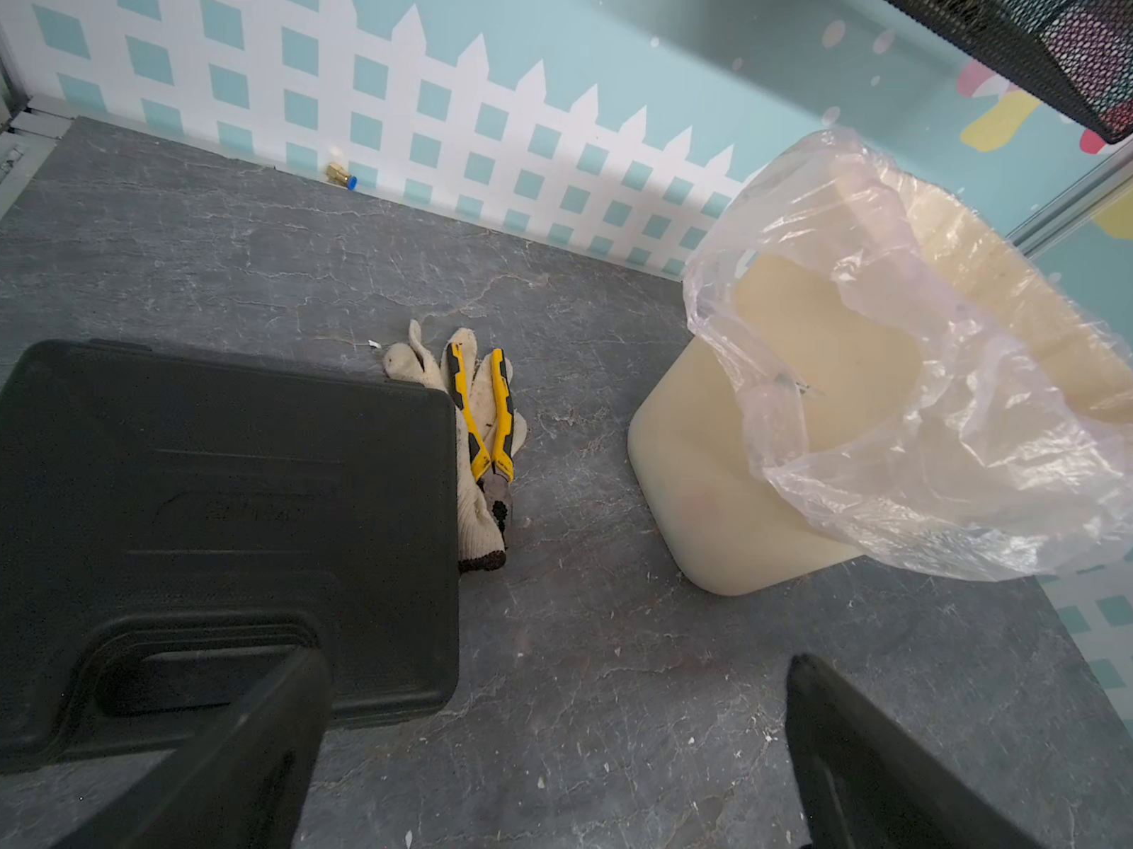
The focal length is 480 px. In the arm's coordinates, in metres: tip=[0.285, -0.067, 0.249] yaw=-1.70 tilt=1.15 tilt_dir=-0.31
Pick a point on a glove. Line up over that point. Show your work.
Glove: pixel (487, 528)
Where the gripper would land: (397, 752)
Gap right in the image ≈ 0.034 m
Gap up in the image ≈ 0.119 m
Image right, in the arm's axes = (cos(yaw), sin(yaw)) = (cos(-1.70), sin(-1.70)) = (-0.129, -0.992)
Image up, in the arm's axes = (-sin(yaw), cos(yaw)) = (0.992, -0.129)
Move = gap right × image right + gap up × image up = 0.034 × (-0.129, -0.992) + 0.119 × (0.992, -0.129) = (0.114, -0.049) m
Goal = tip + move = (0.285, -0.067) + (0.114, -0.049) = (0.399, -0.116) m
Length of the move = √(0.114² + (-0.049)²) = 0.124 m
Lined up before moving (within 0.02 m)? 0.124 ≥ 0.02, so no
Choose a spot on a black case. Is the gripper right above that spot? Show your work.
Black case: pixel (161, 513)
Where the gripper would land: (397, 752)
Gap right in the image ≈ -0.137 m
Gap up in the image ≈ 0.084 m
Image right, in the arm's axes = (cos(yaw), sin(yaw)) = (cos(-1.70), sin(-1.70)) = (-0.129, -0.992)
Image up, in the arm's axes = (-sin(yaw), cos(yaw)) = (0.992, -0.129)
Move = gap right × image right + gap up × image up = -0.137 × (-0.129, -0.992) + 0.084 × (0.992, -0.129) = (0.101, 0.125) m
Goal = tip + move = (0.285, -0.067) + (0.101, 0.125) = (0.386, 0.058) m
Length of the move = √(0.101² + 0.125²) = 0.161 m
Lined up (within 0.02 m)? 0.161 ≥ 0.02, so no
